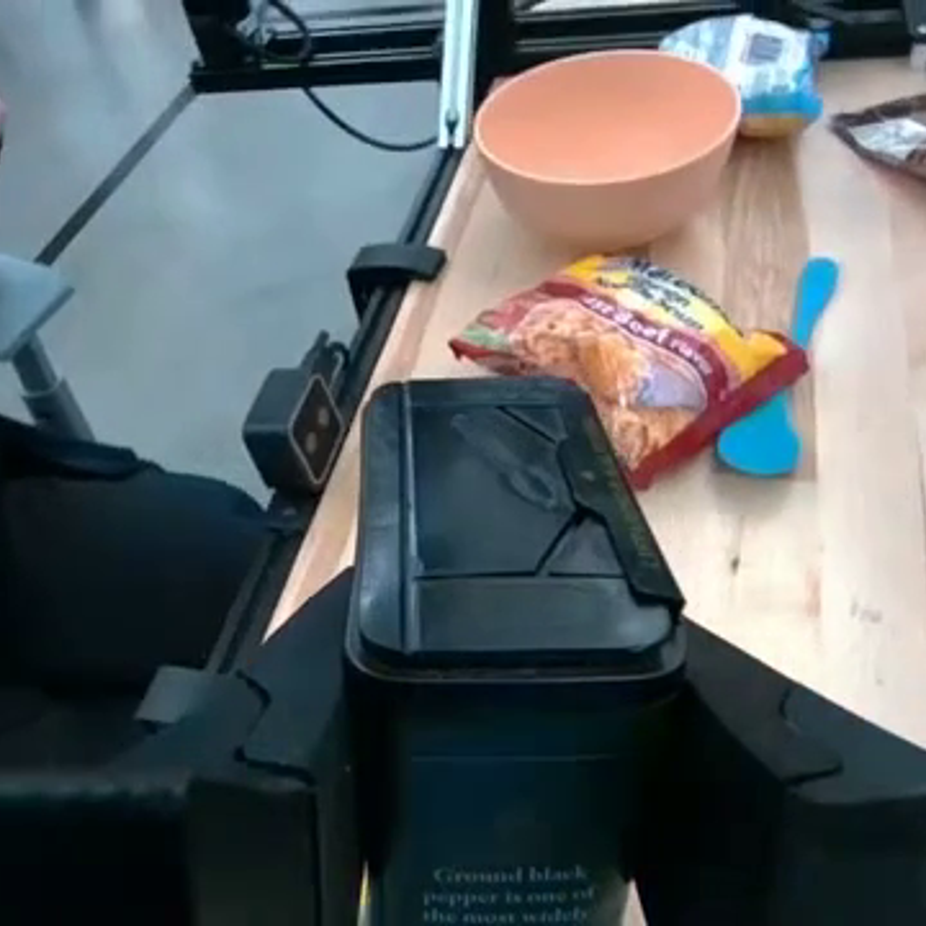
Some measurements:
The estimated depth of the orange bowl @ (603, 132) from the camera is fifty-two centimetres.
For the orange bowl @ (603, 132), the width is fourteen centimetres.
